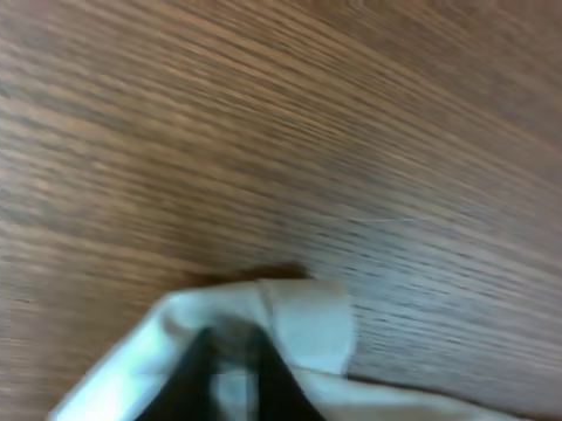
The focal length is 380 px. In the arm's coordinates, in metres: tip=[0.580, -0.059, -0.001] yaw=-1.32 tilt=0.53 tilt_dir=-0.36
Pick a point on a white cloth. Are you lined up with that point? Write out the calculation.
White cloth: pixel (301, 309)
Spot straight below the gripper: (225, 336)
Error right in the image: about 0.022 m
Error up in the image: about 0.006 m
Image right, in the arm's axes = (cos(yaw), sin(yaw)) = (cos(-1.32), sin(-1.32)) = (0.248, -0.969)
Image up, in the arm's axes = (-sin(yaw), cos(yaw)) = (0.969, 0.248)
Move = error right * image right + error up * image up = 0.022 * (0.248, -0.969) + 0.006 * (0.969, 0.248) = (0.011, -0.020) m
New position = tip + move = (0.580, -0.059) + (0.011, -0.020) = (0.591, -0.079) m
Length of the move = sqrt(0.011^2 + (-0.020)^2) = 0.023 m
Lined up (within 0.02 m)? 0.023 >= 0.02, so no
